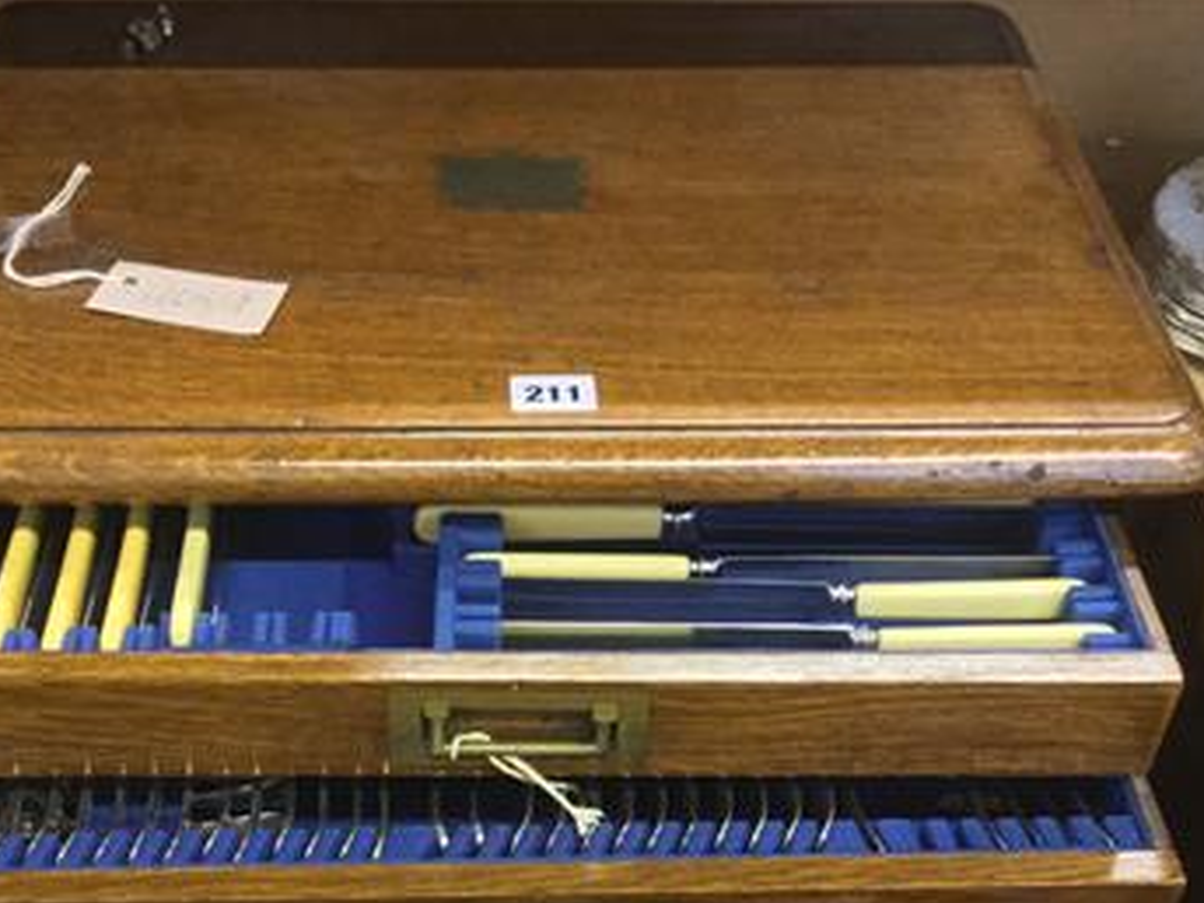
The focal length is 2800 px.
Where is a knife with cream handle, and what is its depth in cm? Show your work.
Location: (810, 635)
Opposite edges: (502, 635), (1104, 635)
Size in pixels = 1104 - 502 = 602 px
Physical size ≈ 22.5 cm
Distance = focal length × physical size / size in pixels = 2800 × 22.5 / 602 = 104.7 cm
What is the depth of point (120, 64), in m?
1.22
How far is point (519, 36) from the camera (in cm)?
125.1
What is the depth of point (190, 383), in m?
1.03
